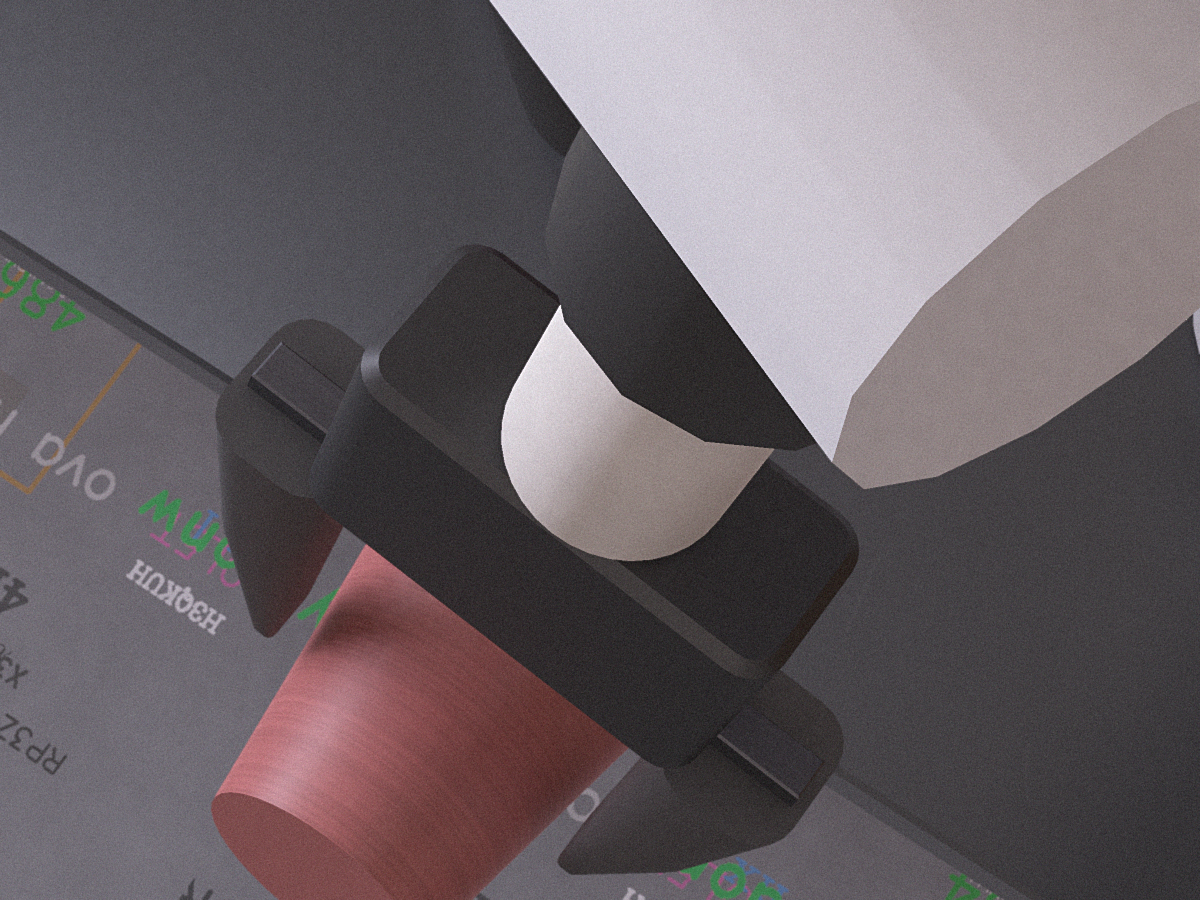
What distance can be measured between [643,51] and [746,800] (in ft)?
0.783

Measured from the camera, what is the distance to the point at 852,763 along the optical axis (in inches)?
34.55

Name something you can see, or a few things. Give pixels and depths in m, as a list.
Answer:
- cup (402, 755): 0.682 m

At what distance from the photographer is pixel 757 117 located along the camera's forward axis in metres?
0.400

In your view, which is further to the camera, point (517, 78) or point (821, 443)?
point (517, 78)

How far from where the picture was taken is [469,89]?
3.147 ft

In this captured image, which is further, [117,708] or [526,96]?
[117,708]

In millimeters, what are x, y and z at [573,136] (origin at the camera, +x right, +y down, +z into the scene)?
(-8, -90, 925)

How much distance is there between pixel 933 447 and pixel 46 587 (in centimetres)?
118.4

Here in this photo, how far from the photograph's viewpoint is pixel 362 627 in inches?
27.53

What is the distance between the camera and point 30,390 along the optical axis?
1611 mm

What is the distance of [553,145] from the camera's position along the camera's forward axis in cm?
94.5

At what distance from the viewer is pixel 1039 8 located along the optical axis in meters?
0.389

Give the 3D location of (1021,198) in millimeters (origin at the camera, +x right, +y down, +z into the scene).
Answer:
(50, -30, 382)

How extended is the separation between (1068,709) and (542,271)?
0.199m

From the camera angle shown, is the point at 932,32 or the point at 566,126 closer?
the point at 932,32

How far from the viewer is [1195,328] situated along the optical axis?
2.946 feet

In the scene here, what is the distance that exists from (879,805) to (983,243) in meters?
0.512
